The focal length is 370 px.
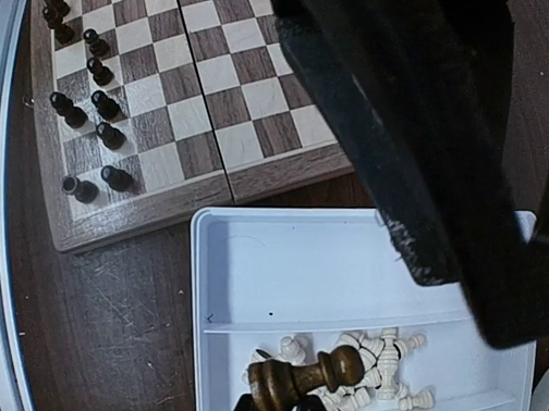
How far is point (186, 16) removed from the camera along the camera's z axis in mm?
279

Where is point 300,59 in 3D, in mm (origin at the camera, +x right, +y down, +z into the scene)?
(6, -36, 85)

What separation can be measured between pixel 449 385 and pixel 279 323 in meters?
0.161

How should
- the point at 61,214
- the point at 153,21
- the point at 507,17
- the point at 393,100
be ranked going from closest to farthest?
the point at 393,100 → the point at 507,17 → the point at 61,214 → the point at 153,21

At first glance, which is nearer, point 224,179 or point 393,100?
point 393,100

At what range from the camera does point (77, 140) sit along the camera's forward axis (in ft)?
0.844

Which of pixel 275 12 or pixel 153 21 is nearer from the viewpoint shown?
pixel 275 12

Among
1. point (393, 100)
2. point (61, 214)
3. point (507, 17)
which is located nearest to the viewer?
point (393, 100)

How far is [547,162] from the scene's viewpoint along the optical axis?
0.313 m

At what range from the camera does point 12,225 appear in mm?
266

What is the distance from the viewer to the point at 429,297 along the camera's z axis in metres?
0.278

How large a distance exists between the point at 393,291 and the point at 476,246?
25.5 centimetres

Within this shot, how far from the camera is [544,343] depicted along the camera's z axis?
0.283 m

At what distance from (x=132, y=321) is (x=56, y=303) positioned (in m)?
0.070

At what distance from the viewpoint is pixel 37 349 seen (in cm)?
25.1

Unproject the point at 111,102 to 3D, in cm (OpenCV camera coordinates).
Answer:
(-12.4, -7.9, 25.6)

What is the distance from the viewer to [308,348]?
263 millimetres

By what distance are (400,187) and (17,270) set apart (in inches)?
12.27

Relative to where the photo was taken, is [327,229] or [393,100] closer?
[393,100]

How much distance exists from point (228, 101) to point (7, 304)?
256 millimetres

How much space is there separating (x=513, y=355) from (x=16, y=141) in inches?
18.95

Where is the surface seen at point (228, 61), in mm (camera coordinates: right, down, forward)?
(-36, -113, 275)

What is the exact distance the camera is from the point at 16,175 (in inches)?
10.75
